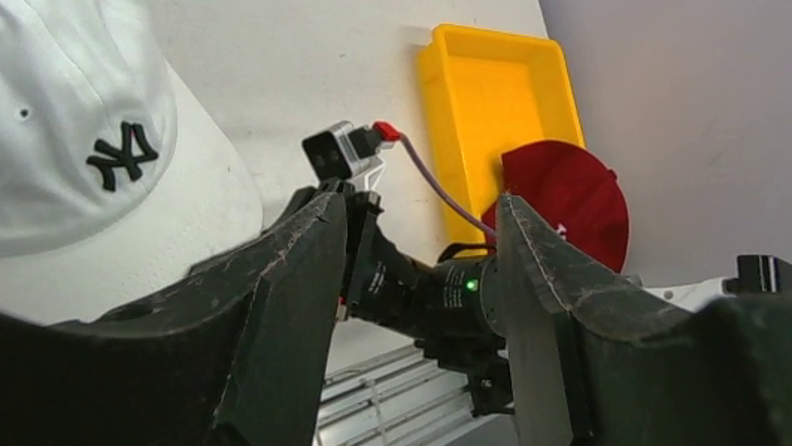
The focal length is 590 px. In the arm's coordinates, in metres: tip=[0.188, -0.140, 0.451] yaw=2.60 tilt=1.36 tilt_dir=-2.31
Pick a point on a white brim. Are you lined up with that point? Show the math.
White brim: pixel (202, 209)
Going straight down, the gripper lands at: (72, 324)
Gap right in the image: about 0.026 m
Gap up in the image: about 0.059 m
Image right, in the arm's axes = (cos(yaw), sin(yaw)) = (cos(2.60), sin(2.60)) = (-0.857, 0.516)
Image up, in the arm's axes = (-sin(yaw), cos(yaw)) = (-0.516, -0.857)
Move = gap right * image right + gap up * image up = 0.026 * (-0.857, 0.516) + 0.059 * (-0.516, -0.857) = (-0.053, -0.037) m
Target = tip + move = (0.188, -0.140) + (-0.053, -0.037) = (0.135, -0.177) m
Distance to move = sqrt((-0.053)^2 + (-0.037)^2) = 0.065 m
Lined up (within 0.02 m)? 0.065 >= 0.02, so no
